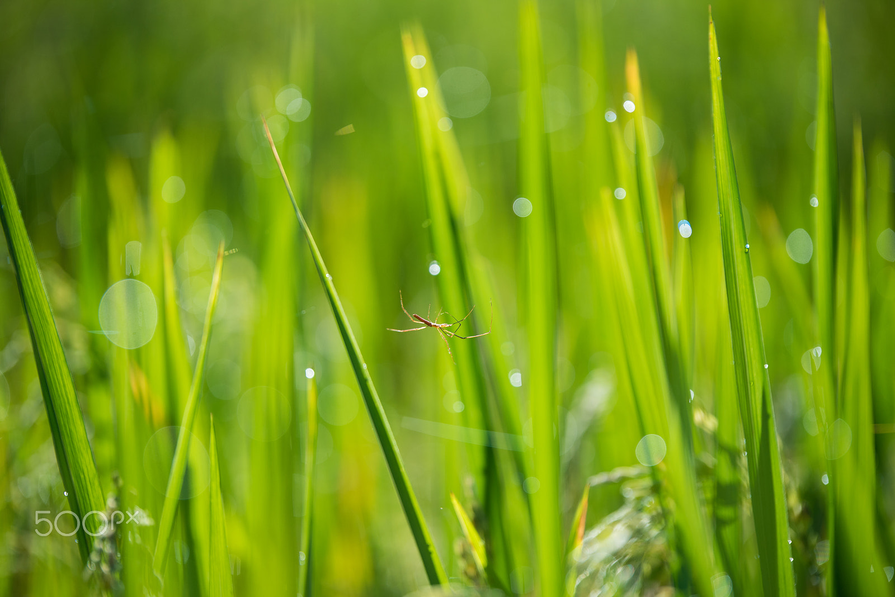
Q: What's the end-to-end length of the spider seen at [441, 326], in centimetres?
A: about 3.4 centimetres
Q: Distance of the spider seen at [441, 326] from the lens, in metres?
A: about 0.185 metres
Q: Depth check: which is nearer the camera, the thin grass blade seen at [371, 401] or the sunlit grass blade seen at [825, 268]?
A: the thin grass blade
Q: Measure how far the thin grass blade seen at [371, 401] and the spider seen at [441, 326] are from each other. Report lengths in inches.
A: about 1.6 inches
